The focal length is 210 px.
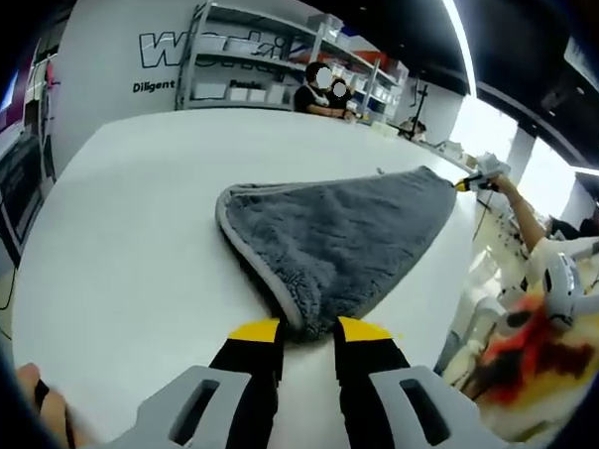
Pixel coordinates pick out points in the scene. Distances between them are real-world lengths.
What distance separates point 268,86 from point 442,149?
3.04 meters

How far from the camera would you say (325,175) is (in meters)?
0.35

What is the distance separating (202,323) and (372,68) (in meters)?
4.17

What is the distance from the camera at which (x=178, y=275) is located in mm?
136

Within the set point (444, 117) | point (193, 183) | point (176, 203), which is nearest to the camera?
point (176, 203)

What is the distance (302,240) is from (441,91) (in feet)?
22.13

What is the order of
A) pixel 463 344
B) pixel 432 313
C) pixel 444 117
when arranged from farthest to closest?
pixel 444 117
pixel 463 344
pixel 432 313

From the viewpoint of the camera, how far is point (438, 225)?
291mm

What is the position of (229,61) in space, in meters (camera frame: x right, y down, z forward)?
(-0.927, -2.106, 2.009)

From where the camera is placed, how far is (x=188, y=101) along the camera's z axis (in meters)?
1.76

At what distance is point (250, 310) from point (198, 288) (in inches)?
1.60

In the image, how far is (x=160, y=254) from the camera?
146 millimetres

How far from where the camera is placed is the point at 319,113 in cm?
151.4

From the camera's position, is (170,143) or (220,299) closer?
(220,299)

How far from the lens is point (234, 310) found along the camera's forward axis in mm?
126

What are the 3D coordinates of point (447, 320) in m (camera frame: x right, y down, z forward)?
(0.137, 0.089, 0.144)

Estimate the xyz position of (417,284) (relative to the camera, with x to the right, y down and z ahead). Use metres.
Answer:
(0.116, 0.060, 0.179)

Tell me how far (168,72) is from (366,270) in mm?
2803

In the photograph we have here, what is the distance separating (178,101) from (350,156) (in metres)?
2.44

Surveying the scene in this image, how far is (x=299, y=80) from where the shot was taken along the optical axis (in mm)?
2748

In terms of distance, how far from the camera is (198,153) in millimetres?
340

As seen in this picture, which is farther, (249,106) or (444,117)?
(444,117)

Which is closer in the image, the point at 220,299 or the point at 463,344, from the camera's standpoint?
the point at 220,299
